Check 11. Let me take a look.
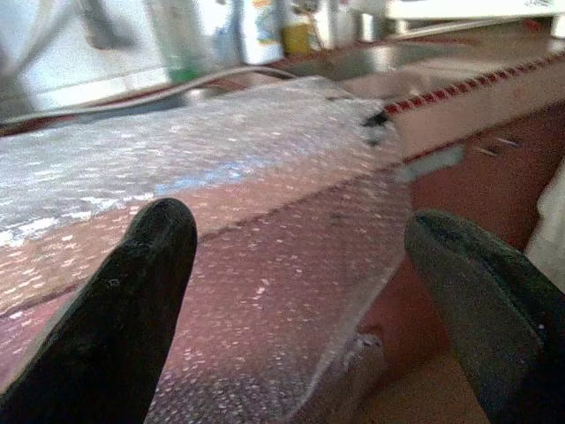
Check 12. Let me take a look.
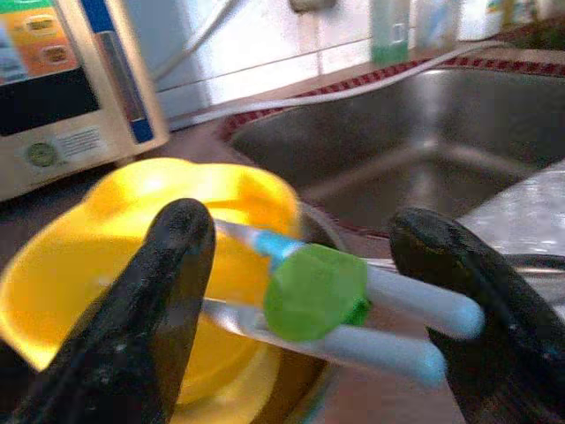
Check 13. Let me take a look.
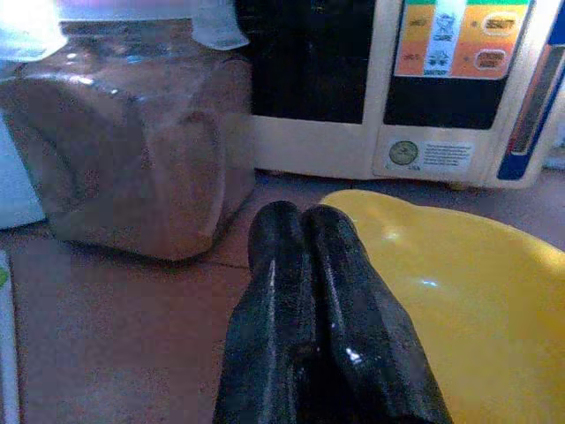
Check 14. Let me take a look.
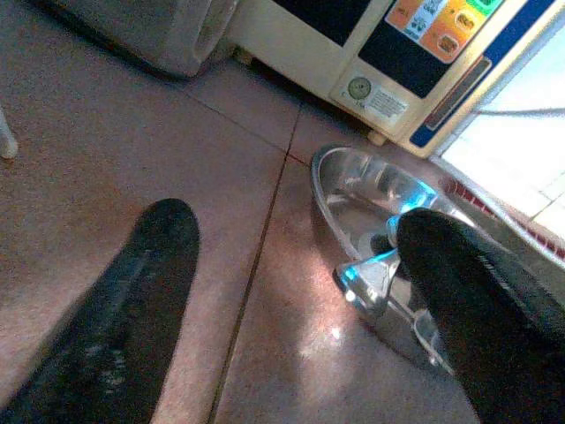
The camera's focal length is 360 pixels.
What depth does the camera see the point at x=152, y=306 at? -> 67 millimetres
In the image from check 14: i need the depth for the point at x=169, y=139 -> 180 millimetres
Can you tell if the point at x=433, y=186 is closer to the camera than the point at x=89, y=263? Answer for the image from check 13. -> No
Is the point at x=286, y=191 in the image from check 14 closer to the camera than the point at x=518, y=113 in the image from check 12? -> Yes
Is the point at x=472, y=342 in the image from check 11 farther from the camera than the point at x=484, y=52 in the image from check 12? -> No
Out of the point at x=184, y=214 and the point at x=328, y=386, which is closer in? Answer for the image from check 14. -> The point at x=184, y=214
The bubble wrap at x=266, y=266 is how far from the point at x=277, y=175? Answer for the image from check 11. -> 111 millimetres
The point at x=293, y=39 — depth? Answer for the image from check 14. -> 280 millimetres
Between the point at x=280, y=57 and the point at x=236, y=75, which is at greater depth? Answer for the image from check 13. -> The point at x=280, y=57
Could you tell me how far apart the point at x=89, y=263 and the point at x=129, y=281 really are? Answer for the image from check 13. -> 33 millimetres
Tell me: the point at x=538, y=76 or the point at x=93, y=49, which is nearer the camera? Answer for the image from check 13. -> The point at x=93, y=49
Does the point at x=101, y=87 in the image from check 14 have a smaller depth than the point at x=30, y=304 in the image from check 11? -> Yes
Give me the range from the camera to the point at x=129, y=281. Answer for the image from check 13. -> 204 millimetres
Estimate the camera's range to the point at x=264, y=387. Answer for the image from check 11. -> 476 millimetres
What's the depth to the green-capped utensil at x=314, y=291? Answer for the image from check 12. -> 80 millimetres
